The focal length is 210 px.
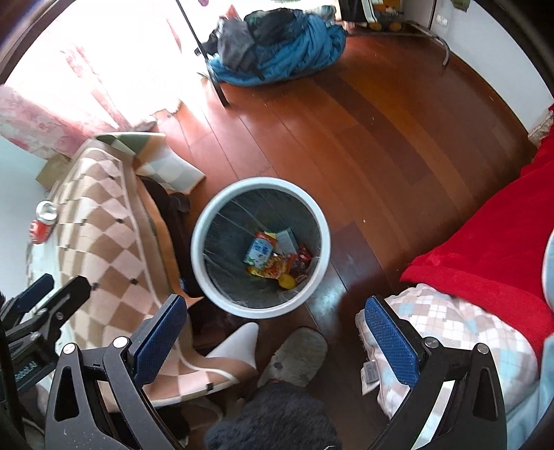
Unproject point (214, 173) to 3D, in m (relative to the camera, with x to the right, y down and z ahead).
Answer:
(-0.224, -0.227, 0.738)

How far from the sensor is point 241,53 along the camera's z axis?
22.33 inches

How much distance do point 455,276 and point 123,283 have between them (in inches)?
20.96

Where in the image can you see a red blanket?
(485, 242)

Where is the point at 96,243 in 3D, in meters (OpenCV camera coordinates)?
(-0.289, 0.013, 0.255)

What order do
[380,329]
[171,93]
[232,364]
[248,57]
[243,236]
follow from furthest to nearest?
[171,93] → [248,57] → [243,236] → [232,364] → [380,329]

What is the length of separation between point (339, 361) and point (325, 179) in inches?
22.12

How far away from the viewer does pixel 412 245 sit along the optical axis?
556 millimetres

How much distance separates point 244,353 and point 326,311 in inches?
10.69

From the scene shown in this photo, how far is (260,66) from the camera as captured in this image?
0.64m

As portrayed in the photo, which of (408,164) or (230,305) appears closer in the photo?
(230,305)

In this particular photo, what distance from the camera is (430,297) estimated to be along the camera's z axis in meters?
0.25

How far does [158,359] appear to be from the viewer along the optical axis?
0.07 metres

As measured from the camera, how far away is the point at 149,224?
404mm

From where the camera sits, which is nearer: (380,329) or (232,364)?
(380,329)

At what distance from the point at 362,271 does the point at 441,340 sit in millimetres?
417

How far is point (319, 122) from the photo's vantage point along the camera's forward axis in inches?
27.51

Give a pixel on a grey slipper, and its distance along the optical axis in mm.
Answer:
(294, 353), 499 mm

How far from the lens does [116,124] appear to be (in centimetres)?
73.1
